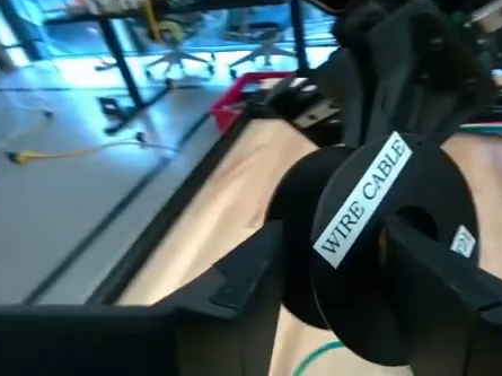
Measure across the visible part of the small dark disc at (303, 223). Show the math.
True span ≈ 5.2 cm
Opposite edges: (291, 312), (313, 153)
Span in the image = √((313 - 291)² + (312 - 153)²) = 161 px
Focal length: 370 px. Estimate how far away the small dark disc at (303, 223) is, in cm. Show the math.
Depth = focal length · true span / span in the image = 370 · 5.2 / 161 = 12.0 cm
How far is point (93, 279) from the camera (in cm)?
148.2
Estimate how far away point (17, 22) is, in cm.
365.7
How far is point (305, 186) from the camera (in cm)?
11.6
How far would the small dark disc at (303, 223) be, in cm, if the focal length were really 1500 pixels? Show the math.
Depth = focal length · true span / span in the image = 1500 · 5.2 / 161 = 48.4 cm
